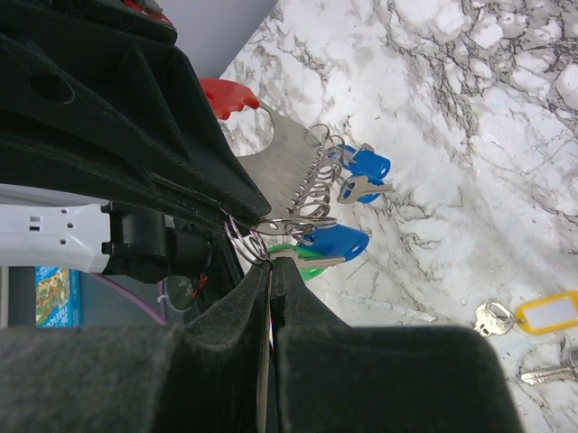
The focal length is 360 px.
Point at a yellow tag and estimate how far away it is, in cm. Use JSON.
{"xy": [553, 311], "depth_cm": 24.5}
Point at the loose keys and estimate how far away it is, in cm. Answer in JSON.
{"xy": [492, 316], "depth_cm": 27.0}
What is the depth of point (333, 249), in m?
0.173
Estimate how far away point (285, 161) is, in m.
0.204
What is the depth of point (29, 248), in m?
0.330
